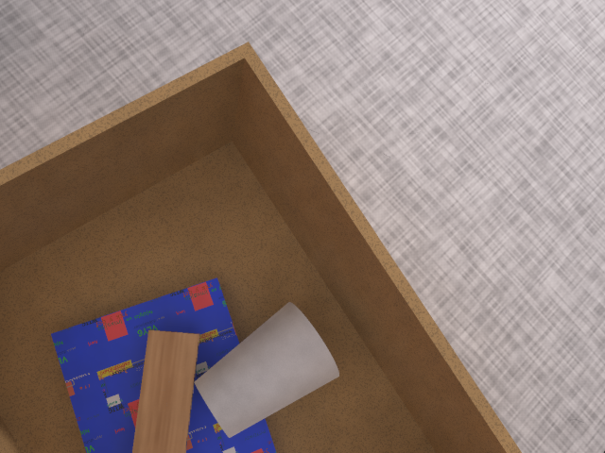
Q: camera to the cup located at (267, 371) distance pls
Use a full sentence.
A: Seen from the camera, the cup located at (267, 371) lies at a depth of 444 mm.
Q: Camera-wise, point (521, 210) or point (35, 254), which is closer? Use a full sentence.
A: Between point (521, 210) and point (35, 254), the one that comes first in depth is point (35, 254).
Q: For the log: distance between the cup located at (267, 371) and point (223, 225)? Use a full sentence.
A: distance from the cup located at (267, 371) to point (223, 225) is roughly 148 mm
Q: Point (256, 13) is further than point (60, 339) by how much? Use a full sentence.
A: The extra depth of point (256, 13) over point (60, 339) is 102 mm.
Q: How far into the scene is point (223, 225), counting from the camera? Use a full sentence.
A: The estimated depth of point (223, 225) from the camera is 531 mm.
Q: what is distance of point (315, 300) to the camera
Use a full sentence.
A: In camera coordinates, point (315, 300) has a depth of 532 mm.
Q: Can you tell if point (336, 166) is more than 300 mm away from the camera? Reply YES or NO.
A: YES
